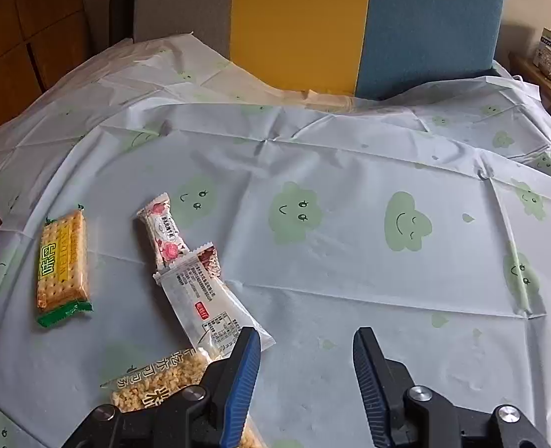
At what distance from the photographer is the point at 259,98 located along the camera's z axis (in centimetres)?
70.6

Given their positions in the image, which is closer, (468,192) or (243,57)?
(468,192)

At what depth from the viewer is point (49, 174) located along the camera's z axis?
31.6 centimetres

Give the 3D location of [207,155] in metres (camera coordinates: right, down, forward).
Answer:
(-0.072, -0.072, 0.312)

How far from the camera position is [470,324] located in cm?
18.8

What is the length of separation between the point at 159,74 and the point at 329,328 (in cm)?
57.7

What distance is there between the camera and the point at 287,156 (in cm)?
30.7

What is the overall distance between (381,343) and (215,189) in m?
0.194

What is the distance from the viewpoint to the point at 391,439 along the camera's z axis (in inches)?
2.37

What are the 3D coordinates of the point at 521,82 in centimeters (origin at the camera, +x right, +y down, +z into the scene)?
(61.6, -39.1, 53.6)

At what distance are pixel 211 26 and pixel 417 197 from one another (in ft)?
2.691

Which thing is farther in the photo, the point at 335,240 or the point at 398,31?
the point at 398,31

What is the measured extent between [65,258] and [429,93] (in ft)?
2.693

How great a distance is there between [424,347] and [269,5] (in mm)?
871

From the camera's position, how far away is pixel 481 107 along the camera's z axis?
21.98 inches

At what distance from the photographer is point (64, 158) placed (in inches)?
13.22

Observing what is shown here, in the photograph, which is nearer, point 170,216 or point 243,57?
point 170,216

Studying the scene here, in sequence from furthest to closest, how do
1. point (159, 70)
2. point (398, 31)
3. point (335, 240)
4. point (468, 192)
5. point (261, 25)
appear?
point (261, 25), point (398, 31), point (159, 70), point (468, 192), point (335, 240)

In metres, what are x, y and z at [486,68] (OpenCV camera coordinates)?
(0.564, -0.454, 0.621)

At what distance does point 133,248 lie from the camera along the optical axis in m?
0.239

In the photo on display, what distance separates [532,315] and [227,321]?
25.1 cm

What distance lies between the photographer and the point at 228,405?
0.224 feet

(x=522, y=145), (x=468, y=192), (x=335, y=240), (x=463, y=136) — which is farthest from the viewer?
(x=463, y=136)
